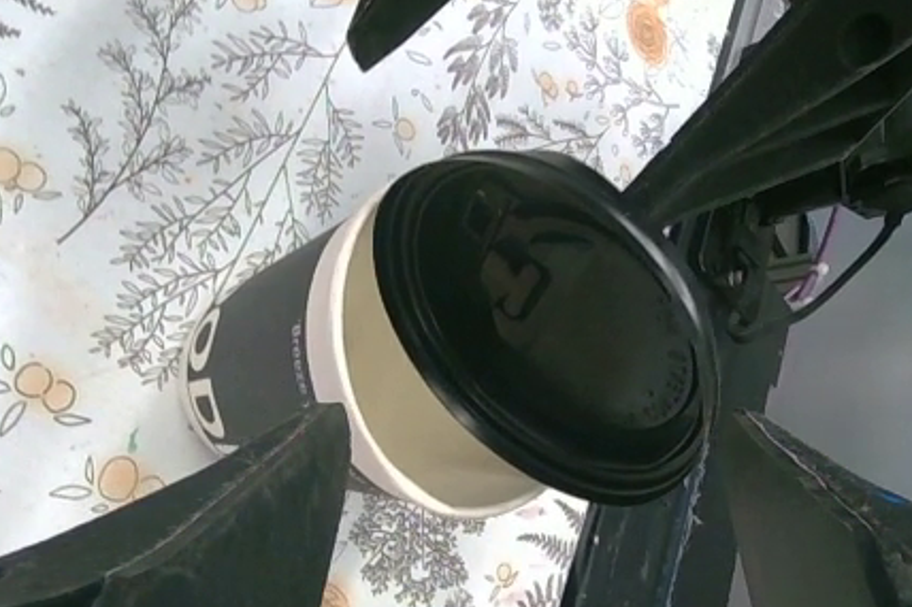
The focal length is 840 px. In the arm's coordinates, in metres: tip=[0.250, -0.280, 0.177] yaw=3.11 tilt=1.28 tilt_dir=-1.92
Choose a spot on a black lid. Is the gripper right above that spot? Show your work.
Black lid: at (544, 314)
Going straight down, the gripper lands at: (381, 448)
Gap right in the picture ≈ 0.013 m
Gap up in the picture ≈ 0.026 m
Picture right, in the arm's axes = (cos(yaw), sin(yaw)) = (cos(3.11), sin(3.11)) = (-1.000, 0.032)
Picture up, in the arm's axes = (-sin(yaw), cos(yaw)) = (-0.032, -1.000)
Move = gap right · picture right + gap up · picture up = 0.013 · (-1.000, 0.032) + 0.026 · (-0.032, -1.000) = (-0.014, -0.026) m
Goal = tip + move = (0.250, -0.280) + (-0.014, -0.026) = (0.236, -0.306) m
Length of the move = √((-0.014)² + (-0.026)²) = 0.030 m
Lined up (within 0.02 m)? 0.030 ≥ 0.02, so no
